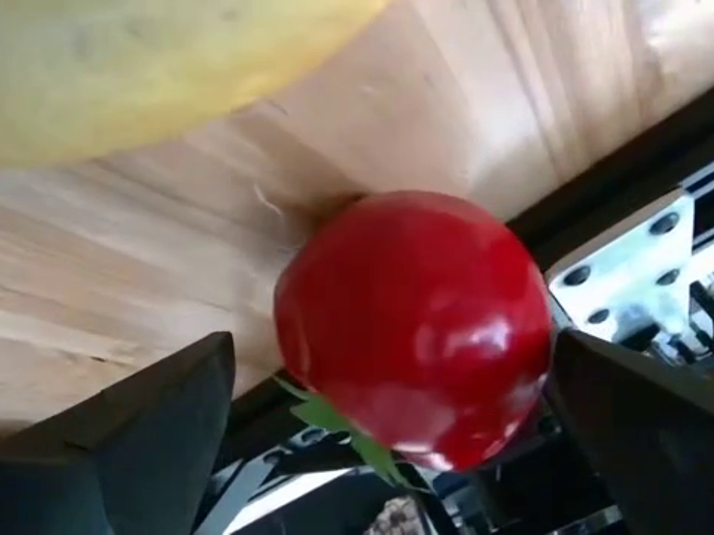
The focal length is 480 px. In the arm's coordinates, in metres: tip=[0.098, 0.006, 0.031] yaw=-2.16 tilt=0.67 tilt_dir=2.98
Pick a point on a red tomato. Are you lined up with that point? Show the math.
Red tomato: at (411, 299)
Where the gripper would land if it went straight down: (405, 352)
Error right in the picture ≈ 0.001 m
Error up in the picture ≈ 0.018 m
Picture right, in the arm's axes = (cos(yaw), sin(yaw)) = (cos(-2.16), sin(-2.16)) = (-0.556, -0.831)
Picture up, in the arm's axes = (-sin(yaw), cos(yaw)) = (0.831, -0.556)
Move = error right · picture right + error up · picture up = 0.001 · (-0.556, -0.831) + 0.018 · (0.831, -0.556) = (0.014, -0.011) m
Target = tip + move = (0.098, 0.006) + (0.014, -0.011) = (0.112, -0.005) m
Distance to move = √(0.014² + (-0.011)²) = 0.018 m
Lined up (within 0.02 m)? 0.018 < 0.02, so yes
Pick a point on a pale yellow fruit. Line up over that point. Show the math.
Pale yellow fruit: at (24, 82)
Where the gripper would land if it went straight down: (405, 352)
Error right in the picture ≈ -0.056 m
Error up in the picture ≈ 0.053 m
Picture right, in the arm's axes = (cos(yaw), sin(yaw)) = (cos(-2.16), sin(-2.16)) = (-0.556, -0.831)
Picture up, in the arm's axes = (-sin(yaw), cos(yaw)) = (0.831, -0.556)
Move = error right · picture right + error up · picture up = -0.056 · (-0.556, -0.831) + 0.053 · (0.831, -0.556) = (0.075, 0.017) m
Target = tip + move = (0.098, 0.006) + (0.075, 0.017) = (0.173, 0.023) m
Distance to move = √(0.075² + 0.017²) = 0.077 m
Lined up before moving (within 0.02 m)? 0.077 ≥ 0.02, so no
